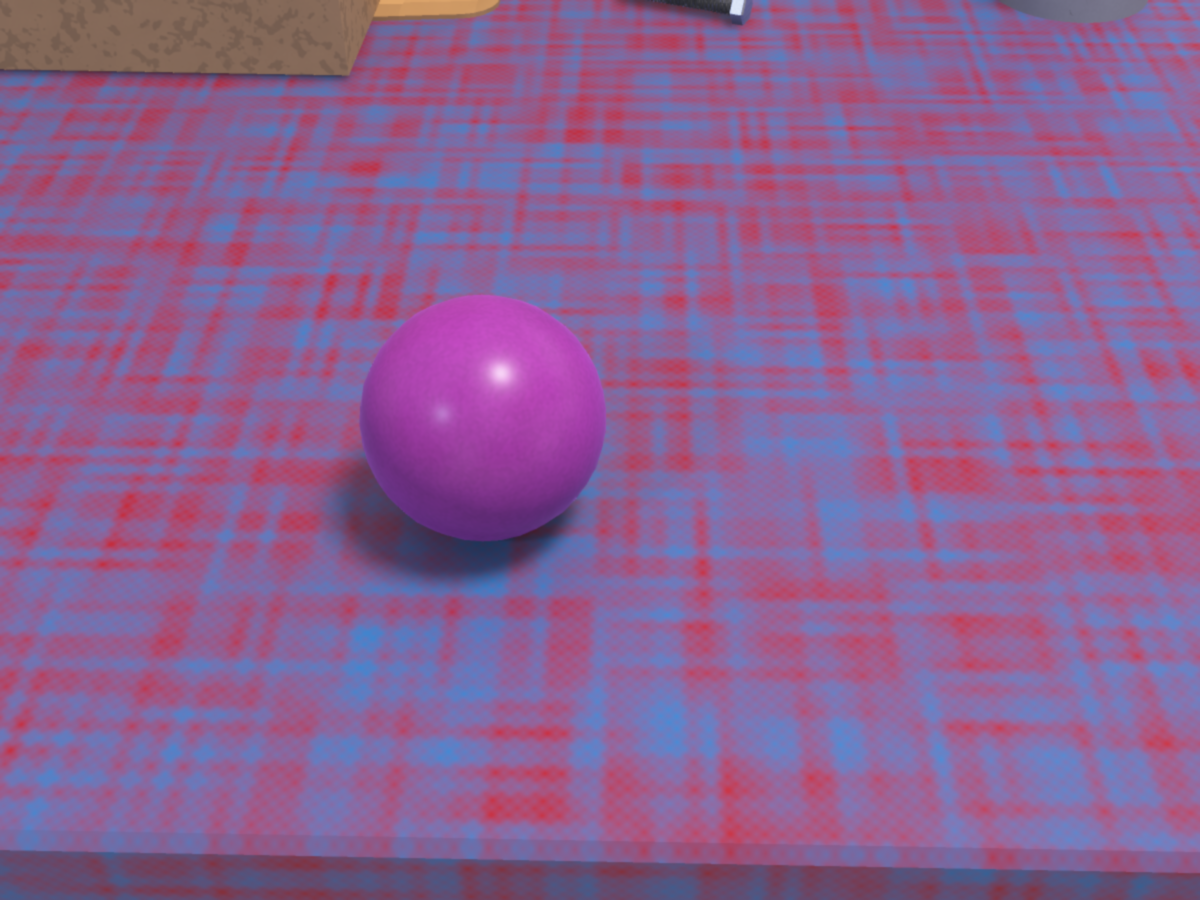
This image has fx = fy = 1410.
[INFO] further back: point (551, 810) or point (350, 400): point (350, 400)
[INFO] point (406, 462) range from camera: 21.4 centimetres
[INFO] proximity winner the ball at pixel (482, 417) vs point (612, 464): the ball at pixel (482, 417)
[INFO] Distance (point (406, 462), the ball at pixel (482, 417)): 1.4 centimetres
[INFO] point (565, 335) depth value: 22.2 centimetres
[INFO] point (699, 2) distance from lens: 38.9 centimetres
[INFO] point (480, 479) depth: 21.2 centimetres
